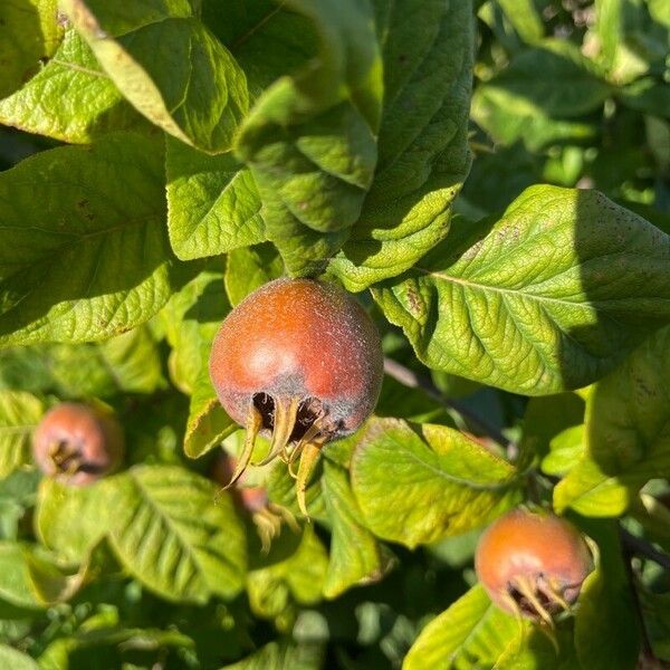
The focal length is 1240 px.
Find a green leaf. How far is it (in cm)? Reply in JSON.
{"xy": [427, 481], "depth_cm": 37.6}
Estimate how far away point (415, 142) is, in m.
0.279
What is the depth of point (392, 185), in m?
0.286
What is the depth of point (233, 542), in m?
0.450
